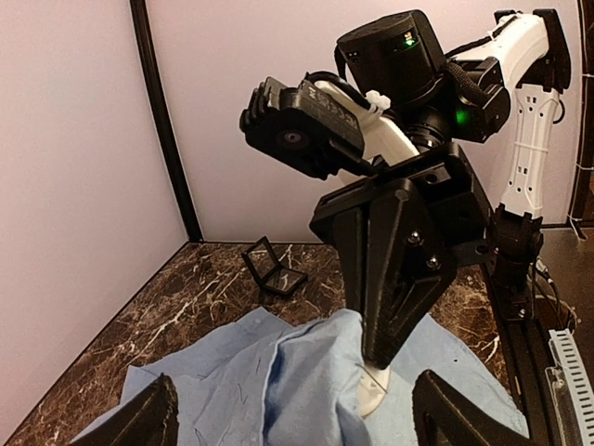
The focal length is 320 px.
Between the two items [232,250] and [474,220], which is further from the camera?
[232,250]

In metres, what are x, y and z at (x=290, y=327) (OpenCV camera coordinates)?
(0.003, 0.166, 0.496)

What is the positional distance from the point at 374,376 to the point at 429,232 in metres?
0.075

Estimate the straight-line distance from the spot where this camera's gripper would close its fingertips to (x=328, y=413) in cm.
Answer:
2.4

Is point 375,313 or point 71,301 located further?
point 71,301

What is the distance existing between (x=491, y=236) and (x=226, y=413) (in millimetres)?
372

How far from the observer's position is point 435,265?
0.509 ft

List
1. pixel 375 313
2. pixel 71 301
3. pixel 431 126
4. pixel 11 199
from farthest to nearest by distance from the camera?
pixel 71 301 → pixel 11 199 → pixel 431 126 → pixel 375 313

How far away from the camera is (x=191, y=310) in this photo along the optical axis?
0.578 m

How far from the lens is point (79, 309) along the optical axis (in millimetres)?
529

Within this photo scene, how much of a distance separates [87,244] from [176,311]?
233 mm

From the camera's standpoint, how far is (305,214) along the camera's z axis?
0.790m

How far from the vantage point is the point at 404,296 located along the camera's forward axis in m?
0.159

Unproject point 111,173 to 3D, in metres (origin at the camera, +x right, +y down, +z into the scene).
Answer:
(-0.395, -0.113, 0.630)

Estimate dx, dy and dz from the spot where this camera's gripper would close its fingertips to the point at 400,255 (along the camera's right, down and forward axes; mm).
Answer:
(49, -40, 48)

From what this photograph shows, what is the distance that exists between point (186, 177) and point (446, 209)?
80.0cm

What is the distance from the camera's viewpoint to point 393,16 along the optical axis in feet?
0.639

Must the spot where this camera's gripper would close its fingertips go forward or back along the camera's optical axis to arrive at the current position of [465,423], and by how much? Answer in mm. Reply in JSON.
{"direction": "back", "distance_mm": 33}

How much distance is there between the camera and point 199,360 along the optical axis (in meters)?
0.453

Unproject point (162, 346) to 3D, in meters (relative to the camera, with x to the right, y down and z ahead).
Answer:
(-0.220, 0.212, 0.499)

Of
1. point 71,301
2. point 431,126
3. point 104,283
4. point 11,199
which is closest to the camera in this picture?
point 431,126

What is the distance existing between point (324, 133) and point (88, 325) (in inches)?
25.40

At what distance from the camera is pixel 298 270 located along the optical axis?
2.068 ft

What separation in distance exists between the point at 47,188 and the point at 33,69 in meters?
0.232

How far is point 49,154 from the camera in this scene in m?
0.475

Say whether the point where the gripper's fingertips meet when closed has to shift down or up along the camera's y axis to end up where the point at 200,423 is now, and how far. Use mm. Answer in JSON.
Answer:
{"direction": "down", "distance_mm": 206}

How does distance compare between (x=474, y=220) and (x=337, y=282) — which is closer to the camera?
(x=474, y=220)
